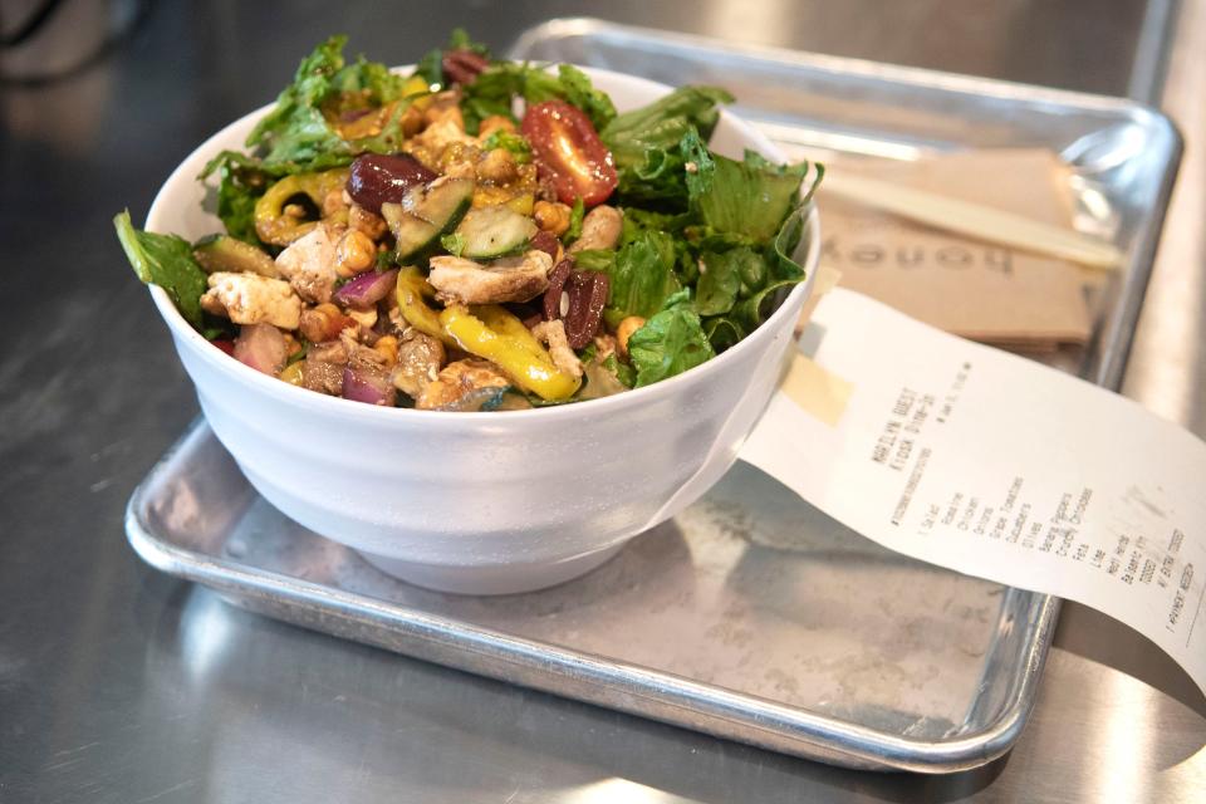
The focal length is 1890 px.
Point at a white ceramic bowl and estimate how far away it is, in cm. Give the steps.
Location: (494, 457)
Opposite edges: (212, 427), (740, 442)
Apparent span = √((740 − 212)² + (442 − 427)²) = 528 px
True span ≈ 14.7 cm
Depth = focal length × true span / apparent span = 1890 × 14.7 / 528 = 52.6 cm
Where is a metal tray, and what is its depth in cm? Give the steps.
Location: (745, 548)
Opposite edges: (436, 661), (1175, 163)
Apparent span = √((1175 − 436)² + (661 − 163)²) = 891 px
True span ≈ 28.1 cm
Depth = focal length × true span / apparent span = 1890 × 28.1 / 891 = 59.6 cm
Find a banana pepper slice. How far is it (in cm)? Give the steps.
Location: (485, 337)
Opposite edges: (398, 287), (577, 390)
Apparent span = √((577 − 398)² + (390 − 287)²) = 207 px
True span ≈ 5.8 cm
Depth = focal length × true span / apparent span = 1890 × 5.8 / 207 = 53.0 cm
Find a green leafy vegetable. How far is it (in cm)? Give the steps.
Location: (323, 97)
Opposite edges: (248, 146), (392, 73)
Apparent span = √((392 − 248)² + (146 − 73)²) = 161 px
True span ≈ 5.2 cm
Depth = focal length × true span / apparent span = 1890 × 5.2 / 161 = 61.0 cm
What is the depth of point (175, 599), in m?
0.601
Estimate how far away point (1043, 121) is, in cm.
81.6
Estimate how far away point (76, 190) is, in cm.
82.3
